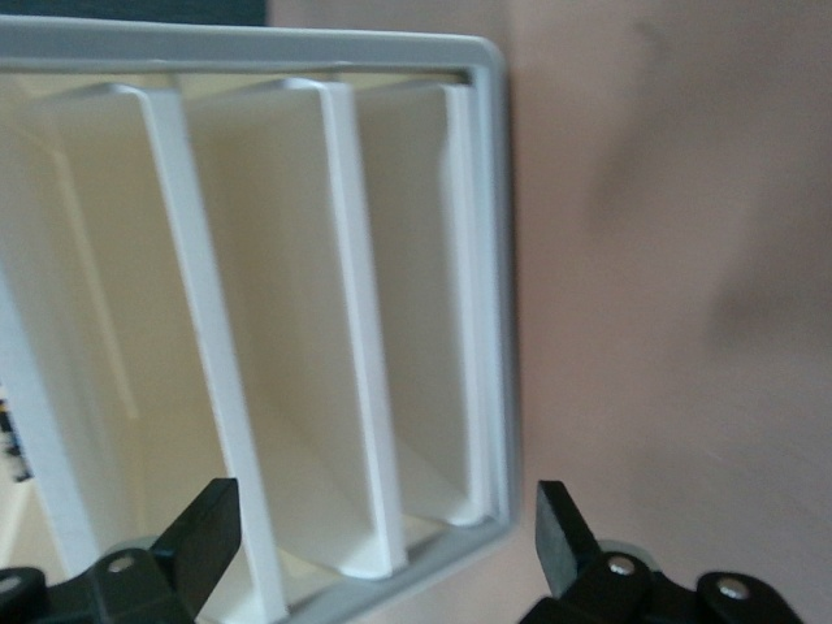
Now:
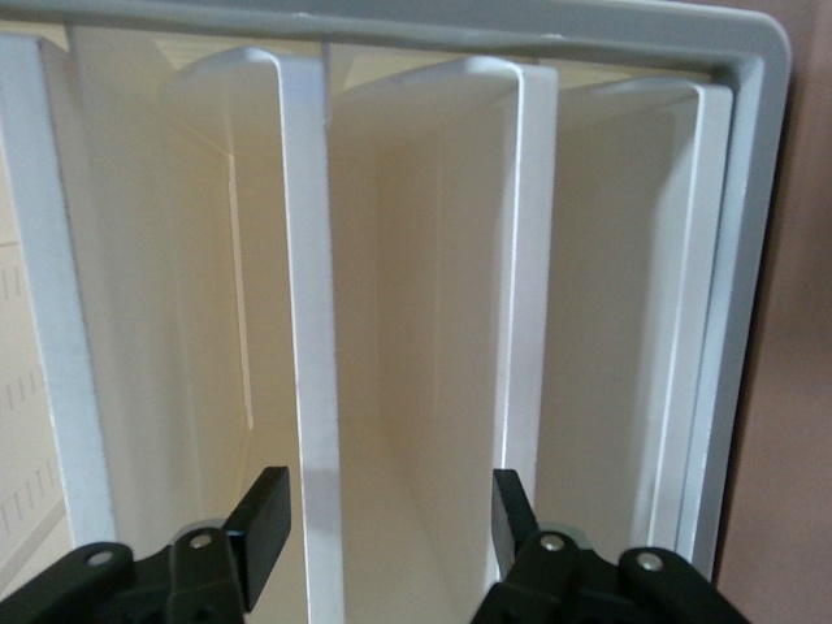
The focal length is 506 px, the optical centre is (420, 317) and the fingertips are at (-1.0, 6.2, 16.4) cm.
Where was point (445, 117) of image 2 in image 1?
[273, 113]
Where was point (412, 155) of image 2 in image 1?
[247, 145]
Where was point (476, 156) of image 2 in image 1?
[303, 145]
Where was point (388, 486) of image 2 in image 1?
[280, 434]
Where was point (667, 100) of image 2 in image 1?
[429, 96]
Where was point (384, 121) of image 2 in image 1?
[221, 117]
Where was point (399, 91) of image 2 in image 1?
[232, 101]
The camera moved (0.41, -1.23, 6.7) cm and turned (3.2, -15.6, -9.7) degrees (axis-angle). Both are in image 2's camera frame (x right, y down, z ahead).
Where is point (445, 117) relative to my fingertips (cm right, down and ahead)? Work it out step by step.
In image 1: (273, 113)
Lens distortion: small
Without the rotation = (273, 113) rotated by (-3.2, 15.6, 9.7) degrees = (447, 142)
Parallax in y = 142 - 117 = 25 px
Pixels from centre = 142 - 317 = -175 px
Depth = (focal length * move down - pixels from centre * move ahead) / parallax = (506 * (-1.23) - (-175) * 6.7) / 25 = (-622.38 - (-1172.5)) / 25 = 550.12 / 25 = 22.0 cm
Right of the camera = (x - centre x) * depth / focal length = (445 - 420) * 22.0 / 506 = 1.1 cm
Down from the camera = (y - centre y) * depth / focal length = (117 - 317) * 22.0 / 506 = -8.7 cm
Offset = (right, down, depth) - fingertips = (1.1, -8.7, 22.0) - (-1.0, 6.2, 16.4) = (2.1, -14.9, 5.6) cm
Between the fingers? no
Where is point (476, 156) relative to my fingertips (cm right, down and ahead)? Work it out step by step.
In image 1: (303, 145)
Lens distortion: small
Without the rotation = (303, 145) rotated by (-3.2, 15.6, 9.7) degrees = (470, 174)
Parallax in y = 174 - 156 = 18 px
Pixels from centre = 174 - 317 = -143 px
Depth = (focal length * move down - pixels from centre * move ahead) / parallax = (506 * (-1.23) - (-143) * 6.7) / 18 = (-622.38 - (-958.1)) / 18 = 335.72 / 18 = 18.7 cm
Right of the camera = (x - centre x) * depth / focal length = (476 - 420) * 18.7 / 506 = 2.1 cm
Down from the camera = (y - centre y) * depth / focal length = (156 - 317) * 18.7 / 506 = -5.9 cm
Offset = (right, down, depth) - fingertips = (2.1, -5.9, 18.7) - (-1.0, 6.2, 16.4) = (3.1, -12.1, 2.3) cm
Between the fingers? no
